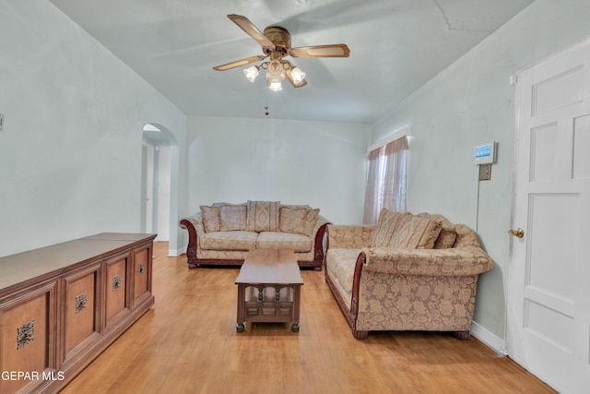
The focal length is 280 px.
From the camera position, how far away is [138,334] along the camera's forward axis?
2176 millimetres

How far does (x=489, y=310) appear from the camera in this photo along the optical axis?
7.05 feet

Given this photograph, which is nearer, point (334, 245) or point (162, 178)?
point (334, 245)

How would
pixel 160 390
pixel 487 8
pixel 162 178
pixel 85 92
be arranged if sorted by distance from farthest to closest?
pixel 162 178
pixel 85 92
pixel 487 8
pixel 160 390

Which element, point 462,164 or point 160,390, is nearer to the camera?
point 160,390

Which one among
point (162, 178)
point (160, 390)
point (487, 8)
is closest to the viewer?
point (160, 390)

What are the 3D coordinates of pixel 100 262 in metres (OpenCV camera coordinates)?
(-1.31, 0.44, 1.89)

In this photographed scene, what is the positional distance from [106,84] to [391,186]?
3.52 m

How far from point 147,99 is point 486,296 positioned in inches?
159

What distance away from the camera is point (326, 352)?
1.99 metres

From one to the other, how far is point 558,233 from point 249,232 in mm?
3607

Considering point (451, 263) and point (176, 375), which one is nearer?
point (176, 375)

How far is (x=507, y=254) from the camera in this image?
200 cm

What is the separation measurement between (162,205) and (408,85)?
208 inches

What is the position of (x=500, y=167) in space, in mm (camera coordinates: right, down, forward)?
(1538, -221, 2105)

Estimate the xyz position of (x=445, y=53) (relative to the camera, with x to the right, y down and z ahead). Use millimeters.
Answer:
(1359, -1288, 2531)

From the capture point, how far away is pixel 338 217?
5.27 m

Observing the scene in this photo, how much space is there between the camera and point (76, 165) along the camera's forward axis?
7.46 feet

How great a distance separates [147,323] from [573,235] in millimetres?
3040

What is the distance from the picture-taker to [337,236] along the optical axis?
136 inches

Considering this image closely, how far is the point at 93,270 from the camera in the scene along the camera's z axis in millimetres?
1825

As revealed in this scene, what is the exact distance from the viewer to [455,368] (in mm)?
1858

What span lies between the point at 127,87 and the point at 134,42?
0.64 metres
